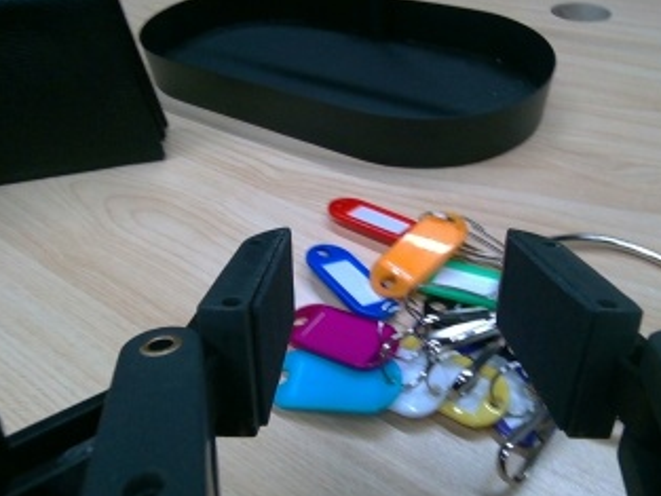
<question>Which is further into the scene, the spot at pixel (615, 74) or the spot at pixel (235, 370)?</question>
<answer>The spot at pixel (615, 74)</answer>
<question>Which is further into the scene, the spot at pixel (138, 144) or the spot at pixel (15, 364)?</question>
<answer>The spot at pixel (138, 144)</answer>
<question>Which is further into the scene, the spot at pixel (174, 24) or the spot at pixel (482, 385)?</question>
<answer>The spot at pixel (174, 24)</answer>
<question>Let me check the distance from the spot at pixel (615, 74) to the spot at pixel (482, 385). [centimeters] No need to be exact.</question>
<answer>27 centimeters</answer>
<question>Compute the depth of the spot at pixel (436, 176) in camera coordinates. [centimeters] No need to be exact.</question>
<answer>24 centimeters</answer>
<question>Give me the direct distance from the spot at pixel (235, 370) to the spot at pixel (15, 364). [centimeters] No need to be exact.</question>
<answer>15 centimeters</answer>
<question>distance from the spot at pixel (436, 176) to the spot at pixel (138, 144) in centimeters? No need to be exact.</question>
<answer>16 centimeters</answer>
